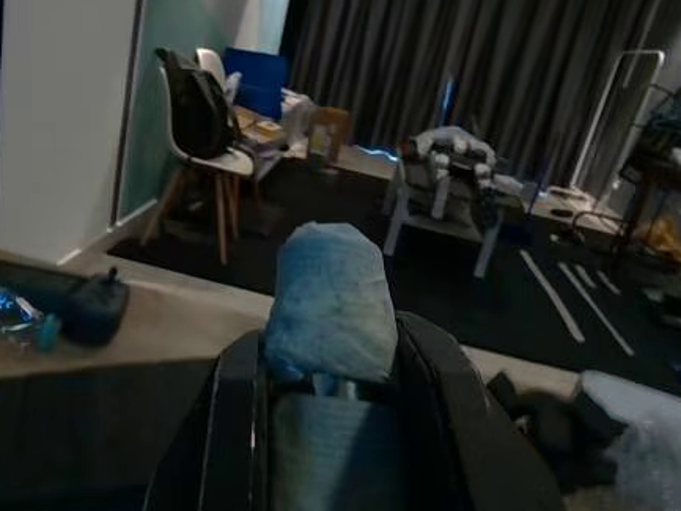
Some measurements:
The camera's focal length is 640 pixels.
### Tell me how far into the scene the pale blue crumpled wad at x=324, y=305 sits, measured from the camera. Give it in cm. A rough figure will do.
10 cm

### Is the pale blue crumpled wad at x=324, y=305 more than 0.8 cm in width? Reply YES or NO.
YES

